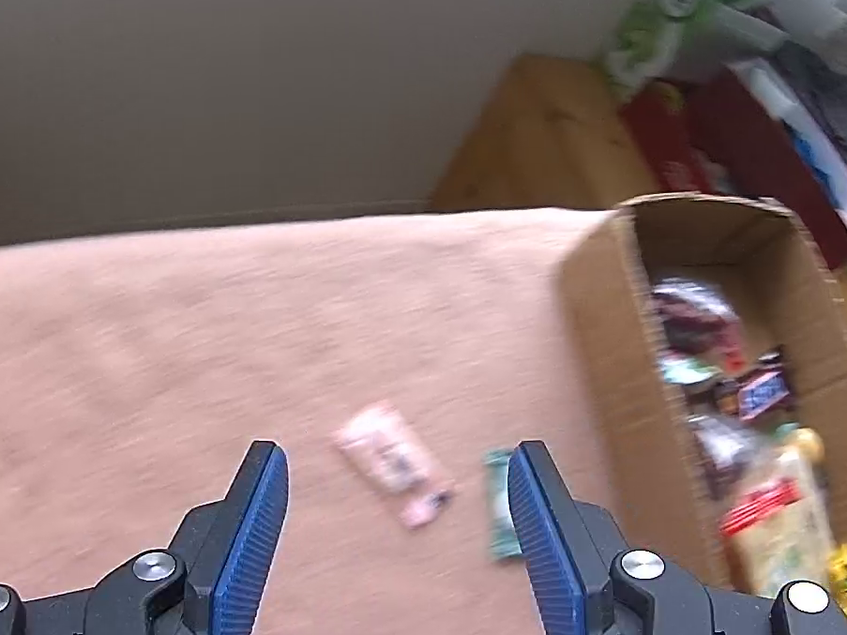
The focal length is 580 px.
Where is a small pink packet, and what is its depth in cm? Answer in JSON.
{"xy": [391, 467], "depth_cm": 22.5}
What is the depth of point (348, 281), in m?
0.254
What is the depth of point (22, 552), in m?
0.166
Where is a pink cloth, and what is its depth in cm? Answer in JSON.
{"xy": [35, 415], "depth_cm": 18.8}
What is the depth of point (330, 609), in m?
0.196
